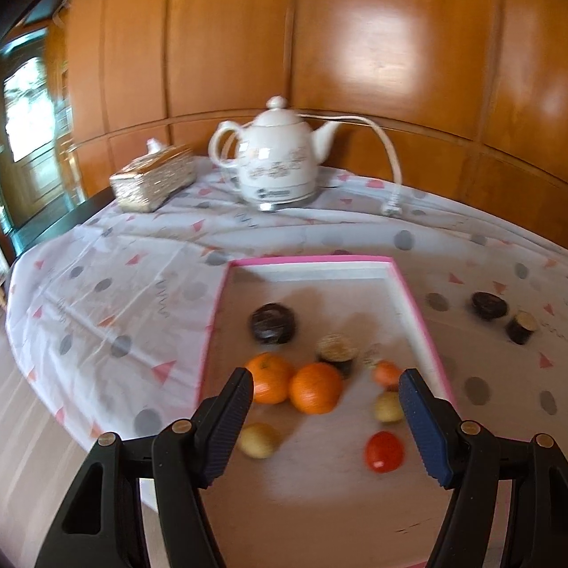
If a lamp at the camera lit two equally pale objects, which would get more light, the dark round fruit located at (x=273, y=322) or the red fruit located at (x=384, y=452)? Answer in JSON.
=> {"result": "the red fruit"}
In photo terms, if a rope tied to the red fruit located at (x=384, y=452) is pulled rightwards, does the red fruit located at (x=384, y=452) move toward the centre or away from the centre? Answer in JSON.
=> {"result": "away from the centre"}
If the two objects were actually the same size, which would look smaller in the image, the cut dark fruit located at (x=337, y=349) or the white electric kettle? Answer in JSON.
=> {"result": "the white electric kettle"}
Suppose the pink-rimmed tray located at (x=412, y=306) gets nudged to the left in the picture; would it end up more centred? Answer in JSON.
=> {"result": "yes"}
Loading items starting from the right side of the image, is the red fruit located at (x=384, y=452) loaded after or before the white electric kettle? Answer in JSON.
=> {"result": "before"}
